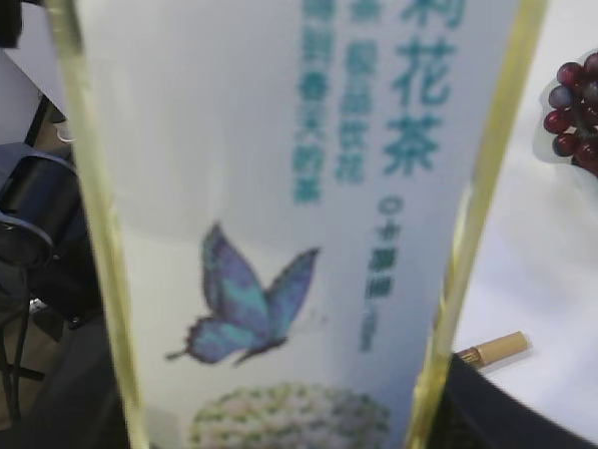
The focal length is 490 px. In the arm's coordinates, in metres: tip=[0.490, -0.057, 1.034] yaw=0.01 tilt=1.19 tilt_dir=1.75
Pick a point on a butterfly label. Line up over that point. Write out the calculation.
Butterfly label: at (242, 295)
Spot straight below the gripper: below the image
Error right in the image ≈ 0.018 m
Error up in the image ≈ -0.029 m, ignoring height (the point only appears above the landing spot because of the viewpoint)
Image right, in the arm's axes = (cos(yaw), sin(yaw)) = (cos(0.01), sin(0.01)) = (1.000, 0.010)
Image up, in the arm's axes = (-sin(yaw), cos(yaw)) = (-0.010, 1.000)
Move = error right * image right + error up * image up = 0.018 * (1.000, 0.010) + (-0.029) * (-0.010, 1.000) = (0.018, -0.029) m
New position = tip + move = (0.490, -0.057) + (0.018, -0.029) = (0.508, -0.086) m
Distance to move = sqrt(0.018^2 + (-0.029)^2) = 0.034 m
Lined up to begin with (within 0.02 m)? 0.034 >= 0.02, so no
